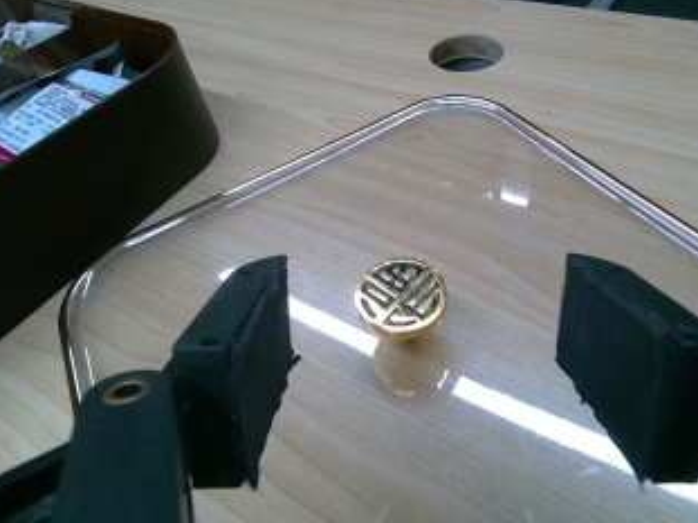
- Edge to edge, how wide is the round black-and-gold disc at (402, 288)?
- 0.032 m.
